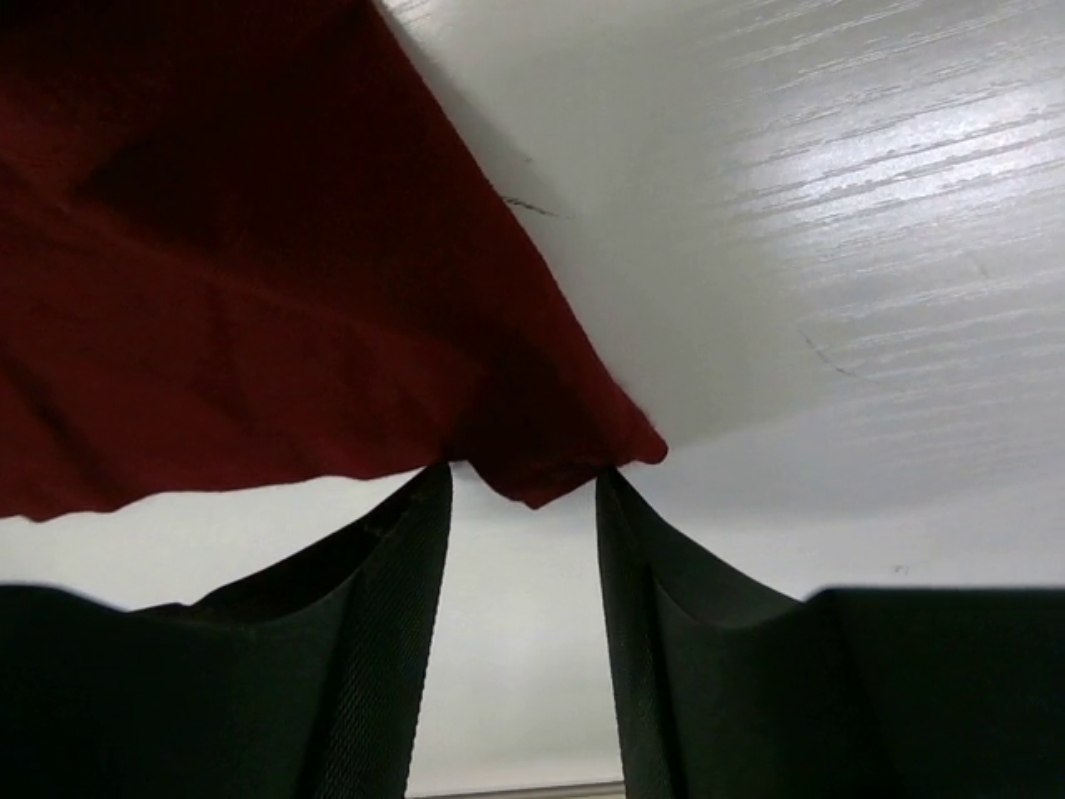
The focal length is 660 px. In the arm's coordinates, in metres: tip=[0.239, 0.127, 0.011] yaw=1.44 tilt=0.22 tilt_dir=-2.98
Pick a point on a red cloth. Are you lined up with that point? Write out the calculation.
Red cloth: pixel (272, 282)
Spot straight below the gripper: (521, 478)
Offset right in the picture ≈ -0.043 m
Offset up in the picture ≈ 0.051 m
Picture right, in the arm's axes = (cos(yaw), sin(yaw)) = (cos(1.44), sin(1.44)) = (0.130, 0.991)
Picture up, in the arm's axes = (-sin(yaw), cos(yaw)) = (-0.991, 0.130)
Move = offset right · picture right + offset up · picture up = -0.043 · (0.130, 0.991) + 0.051 · (-0.991, 0.130) = (-0.056, -0.036) m
New position = tip + move = (0.239, 0.127) + (-0.056, -0.036) = (0.183, 0.091) m
Length of the move = √((-0.056)² + (-0.036)²) = 0.067 m
Lined up (within 0.02 m)? 0.067 ≥ 0.02, so no
